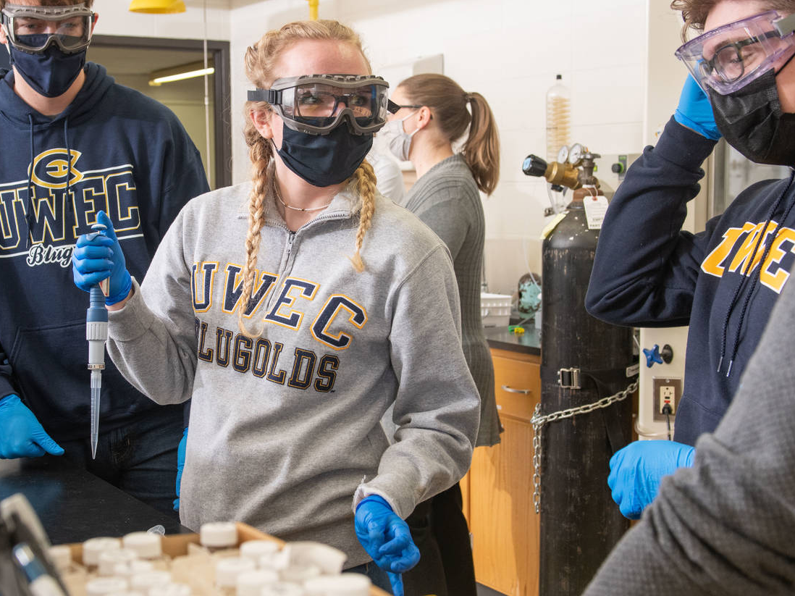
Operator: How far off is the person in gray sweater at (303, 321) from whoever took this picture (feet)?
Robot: 5.7 ft.
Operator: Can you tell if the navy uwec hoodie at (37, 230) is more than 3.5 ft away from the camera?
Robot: Yes.
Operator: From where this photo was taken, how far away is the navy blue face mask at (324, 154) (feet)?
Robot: 6.1 ft.
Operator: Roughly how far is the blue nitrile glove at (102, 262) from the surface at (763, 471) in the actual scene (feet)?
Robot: 3.2 ft.
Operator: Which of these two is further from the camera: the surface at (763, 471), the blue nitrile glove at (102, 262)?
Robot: The blue nitrile glove at (102, 262).
